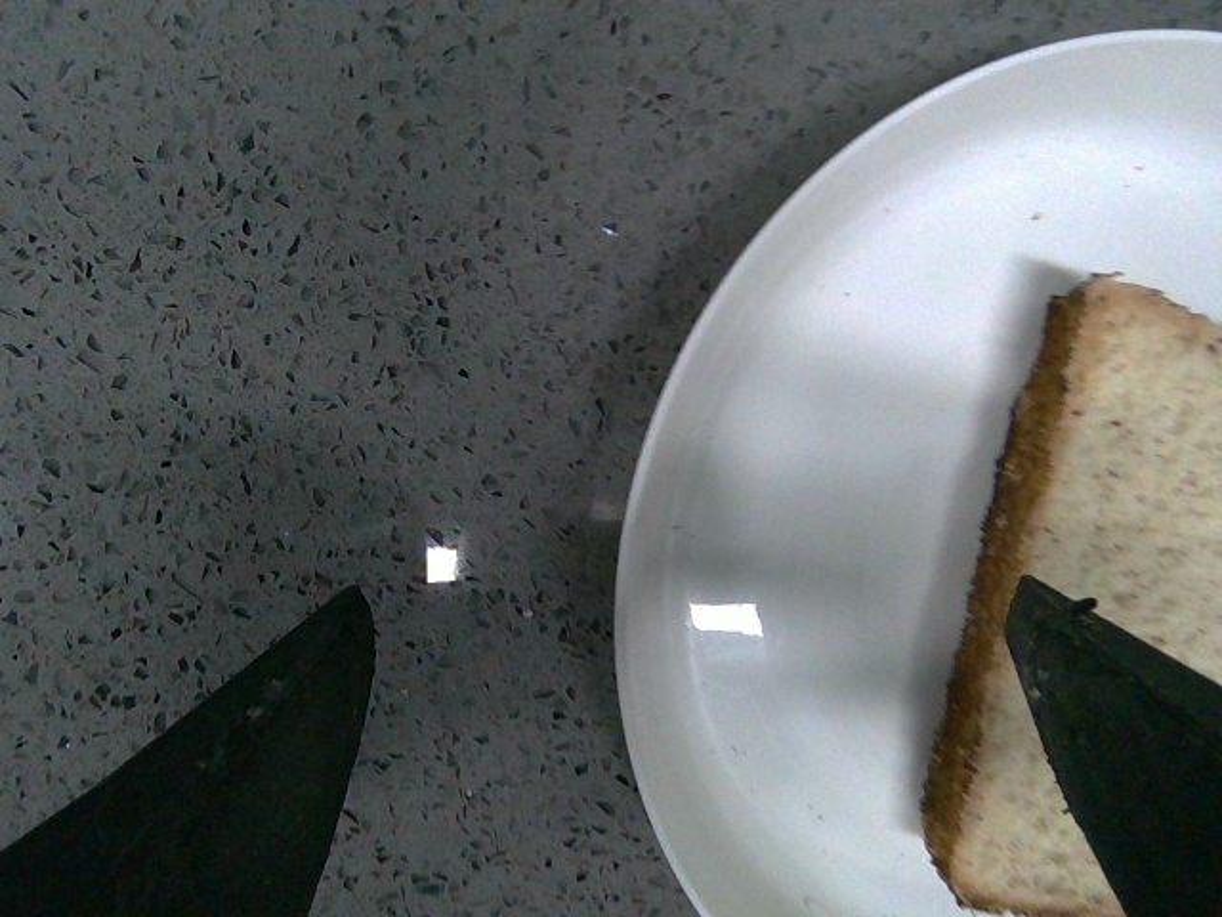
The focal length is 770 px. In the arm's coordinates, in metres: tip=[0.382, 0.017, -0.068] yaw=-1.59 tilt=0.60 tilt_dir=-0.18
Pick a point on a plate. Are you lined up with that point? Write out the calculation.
Plate: at (812, 488)
Where the gripper would land if it went straight down: (659, 593)
Offset right in the image ≈ 0.029 m
Offset up in the image ≈ 0.018 m
Image right, in the arm's axes = (cos(yaw), sin(yaw)) = (cos(-1.59), sin(-1.59)) = (-0.019, -1.000)
Image up, in the arm's axes = (-sin(yaw), cos(yaw)) = (1.000, -0.019)
Move = offset right × image right + offset up × image up = 0.029 × (-0.019, -1.000) + 0.018 × (1.000, -0.019) = (0.017, -0.029) m
New position = tip + move = (0.382, 0.017) + (0.017, -0.029) = (0.399, -0.012) m
Distance to move = √(0.017² + (-0.029)²) = 0.034 m
Lined up (within 0.02 m)? 0.034 ≥ 0.02, so no
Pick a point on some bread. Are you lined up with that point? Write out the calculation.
Bread: at (1104, 511)
Where the gripper would land if it went straight down: (659, 593)
Offset right in the image ≈ 0.074 m
Offset up in the image ≈ 0.014 m
Image right, in the arm's axes = (cos(yaw), sin(yaw)) = (cos(-1.59), sin(-1.59)) = (-0.019, -1.000)
Image up, in the arm's axes = (-sin(yaw), cos(yaw)) = (1.000, -0.019)
Move = offset right × image right + offset up × image up = 0.074 × (-0.019, -1.000) + 0.014 × (1.000, -0.019) = (0.013, -0.074) m
New position = tip + move = (0.382, 0.017) + (0.013, -0.074) = (0.395, -0.057) m
Distance to move = √(0.013² + (-0.074)²) = 0.075 m
Lined up (within 0.02 m)? 0.075 ≥ 0.02, so no
